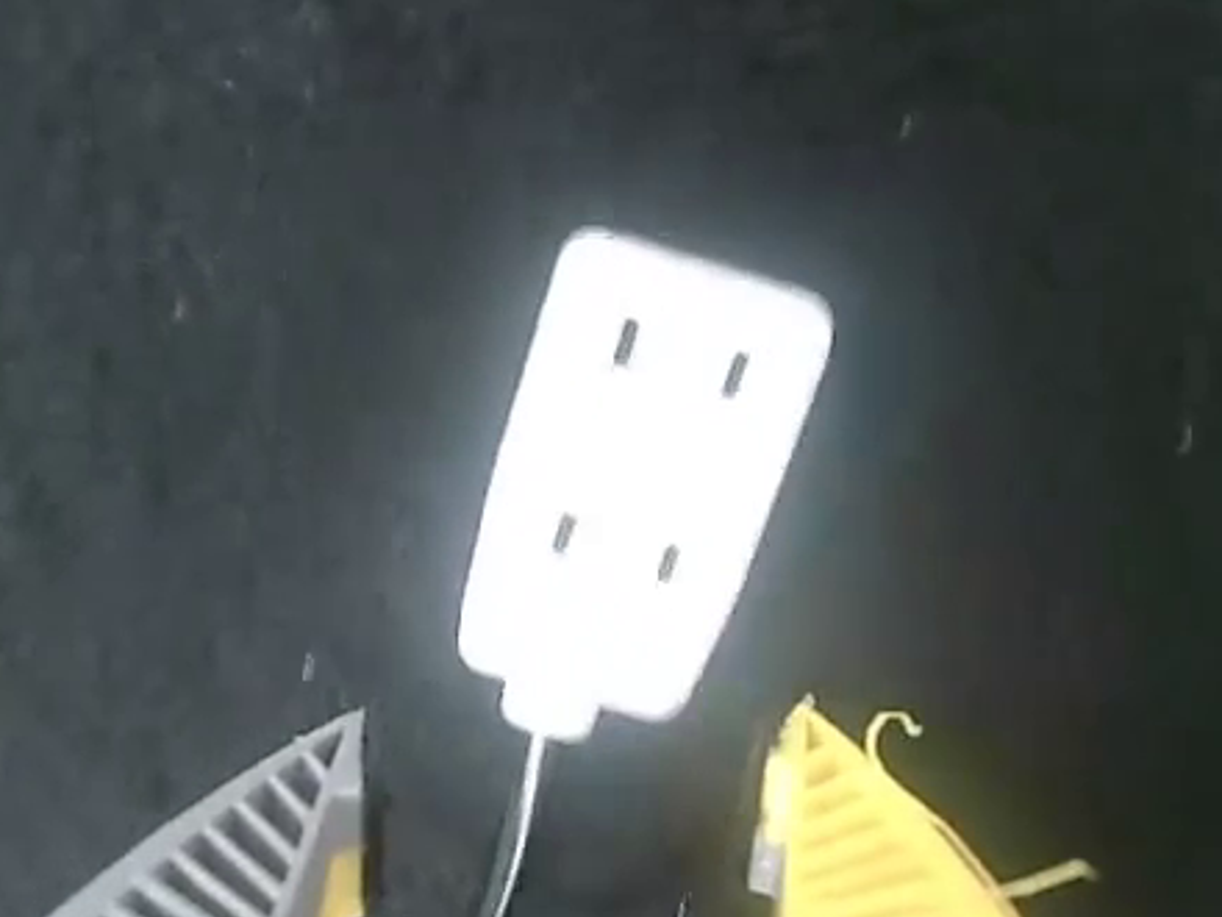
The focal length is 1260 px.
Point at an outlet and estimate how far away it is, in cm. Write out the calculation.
Position in the image: (642, 493)
Endpoints: (556, 739), (706, 262)
Size in the image = sqrt((706 - 556)^2 + (739 - 262)^2) = 500 px
Actual size ≈ 6.3 cm
Depth = focal length * actual size / size in the image = 1260 * 6.3 / 500 = 15.9 cm
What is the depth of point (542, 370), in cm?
14.8
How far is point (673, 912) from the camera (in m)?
0.17
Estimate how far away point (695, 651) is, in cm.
15.5
